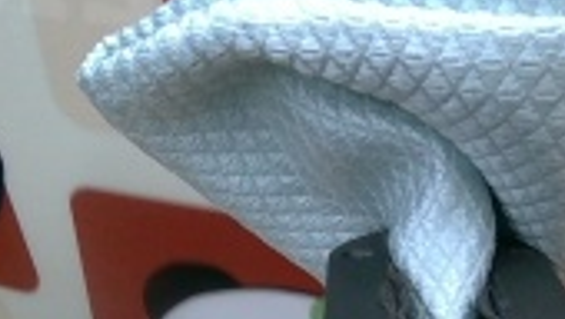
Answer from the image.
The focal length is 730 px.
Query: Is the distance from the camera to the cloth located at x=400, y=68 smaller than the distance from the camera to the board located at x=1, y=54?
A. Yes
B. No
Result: A. Yes
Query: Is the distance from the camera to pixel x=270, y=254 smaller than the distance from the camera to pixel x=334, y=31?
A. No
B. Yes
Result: A. No
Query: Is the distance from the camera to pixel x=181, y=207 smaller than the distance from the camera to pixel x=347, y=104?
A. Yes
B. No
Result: B. No
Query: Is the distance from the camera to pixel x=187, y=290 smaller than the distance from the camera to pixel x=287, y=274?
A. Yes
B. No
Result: B. No
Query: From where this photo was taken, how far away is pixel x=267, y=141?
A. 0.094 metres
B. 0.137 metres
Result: A. 0.094 metres
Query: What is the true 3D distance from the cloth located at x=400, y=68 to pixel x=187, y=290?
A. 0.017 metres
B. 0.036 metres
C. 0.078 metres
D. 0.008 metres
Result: C. 0.078 metres
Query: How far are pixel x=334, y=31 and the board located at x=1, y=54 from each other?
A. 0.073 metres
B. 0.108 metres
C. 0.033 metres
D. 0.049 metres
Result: A. 0.073 metres
